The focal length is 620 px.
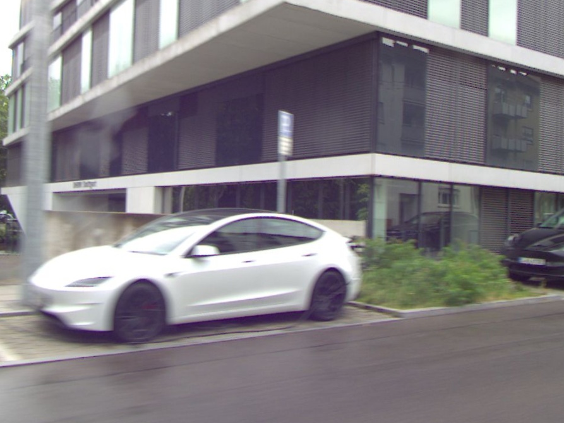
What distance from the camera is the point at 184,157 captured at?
2376 centimetres

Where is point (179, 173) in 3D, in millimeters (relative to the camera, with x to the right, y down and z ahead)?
(-3921, -1399, 23354)

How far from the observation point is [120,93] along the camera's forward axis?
2558cm

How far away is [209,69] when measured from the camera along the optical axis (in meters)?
21.4

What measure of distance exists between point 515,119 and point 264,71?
7820 millimetres

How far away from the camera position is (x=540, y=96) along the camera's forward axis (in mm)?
21605

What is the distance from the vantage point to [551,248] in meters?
12.9

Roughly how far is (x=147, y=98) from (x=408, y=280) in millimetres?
19113

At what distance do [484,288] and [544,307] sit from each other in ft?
3.32

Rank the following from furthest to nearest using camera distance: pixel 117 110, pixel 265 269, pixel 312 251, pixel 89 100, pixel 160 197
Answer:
pixel 117 110
pixel 89 100
pixel 160 197
pixel 312 251
pixel 265 269

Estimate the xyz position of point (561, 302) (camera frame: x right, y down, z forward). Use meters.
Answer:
(4.27, 1.36, 10.53)

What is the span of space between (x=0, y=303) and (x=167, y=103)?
18.3m

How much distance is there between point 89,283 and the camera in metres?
6.44

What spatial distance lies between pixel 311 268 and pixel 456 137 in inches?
459

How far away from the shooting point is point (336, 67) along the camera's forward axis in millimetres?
17450

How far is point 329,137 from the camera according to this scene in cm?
1766

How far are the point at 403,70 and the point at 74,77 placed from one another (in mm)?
18145

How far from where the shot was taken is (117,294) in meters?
6.61

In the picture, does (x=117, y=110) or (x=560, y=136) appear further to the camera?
(x=117, y=110)

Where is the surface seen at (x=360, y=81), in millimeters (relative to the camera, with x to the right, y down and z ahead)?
(2001, -3301, 16831)

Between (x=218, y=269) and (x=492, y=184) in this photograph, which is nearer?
(x=218, y=269)

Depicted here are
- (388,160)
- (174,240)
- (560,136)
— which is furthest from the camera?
(560,136)

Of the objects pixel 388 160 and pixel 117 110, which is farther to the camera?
pixel 117 110
